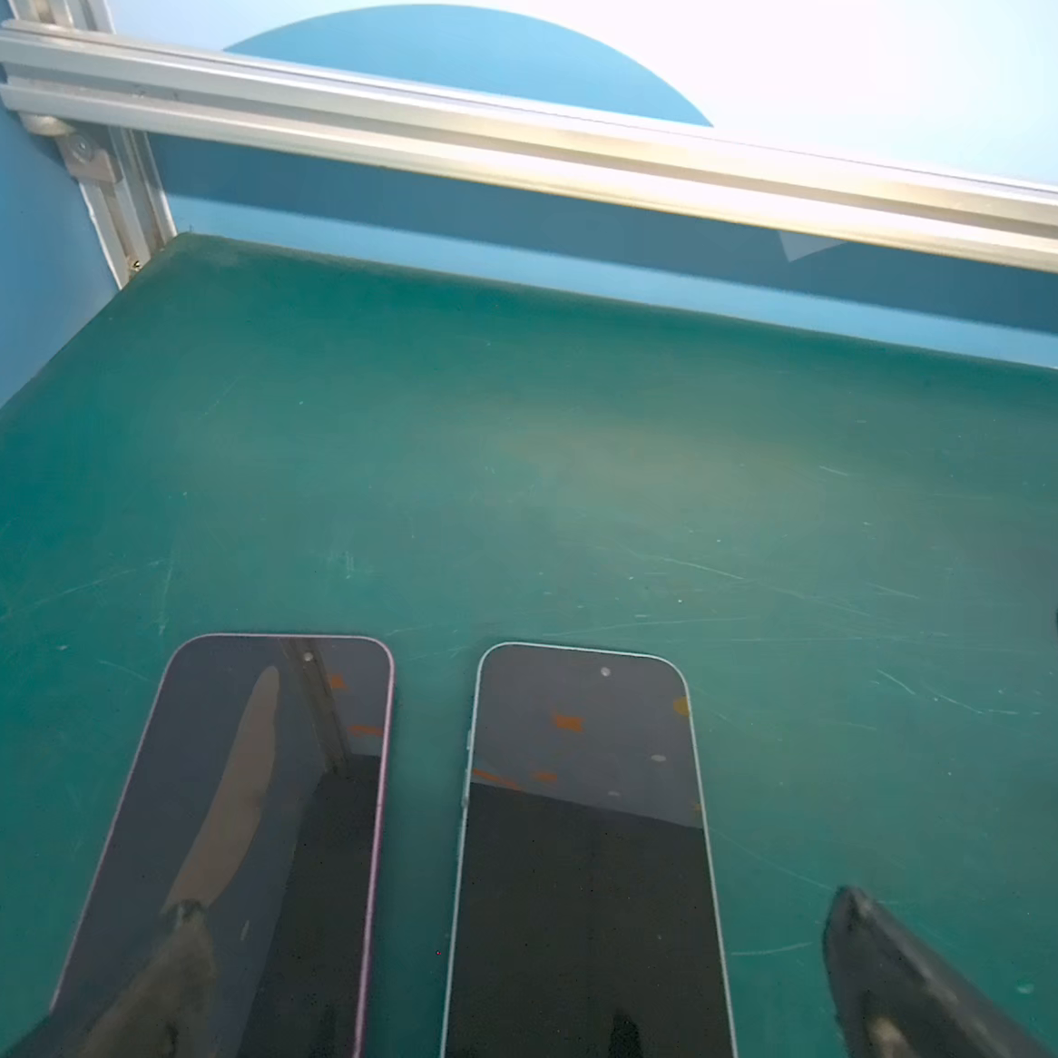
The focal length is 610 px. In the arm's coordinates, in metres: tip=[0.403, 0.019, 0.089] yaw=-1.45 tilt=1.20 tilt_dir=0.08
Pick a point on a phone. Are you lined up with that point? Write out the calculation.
Phone: pixel (585, 942)
Spot straight below the gripper: (481, 1010)
Error right in the picture ≈ 0.027 m
Error up in the picture ≈ 0.014 m
Picture right, in the arm's axes = (cos(yaw), sin(yaw)) = (cos(-1.45), sin(-1.45)) = (0.121, -0.993)
Picture up, in the arm's axes = (-sin(yaw), cos(yaw)) = (0.993, 0.121)
Move = error right * picture right + error up * picture up = 0.027 * (0.121, -0.993) + 0.014 * (0.993, 0.121) = (0.017, -0.025) m
Target = tip + move = (0.403, 0.019) + (0.017, -0.025) = (0.420, -0.006) m
Distance to move = sqrt(0.017^2 + (-0.025)^2) = 0.030 m
Lined up (within 0.02 m)? 0.030 >= 0.02, so no
